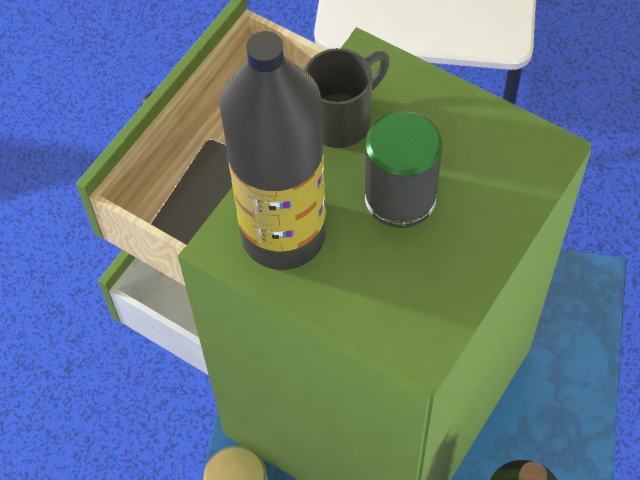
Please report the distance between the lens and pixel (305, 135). 3.5 ft
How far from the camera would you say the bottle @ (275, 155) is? 3.5 ft
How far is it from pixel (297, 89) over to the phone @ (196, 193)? 1.4 ft
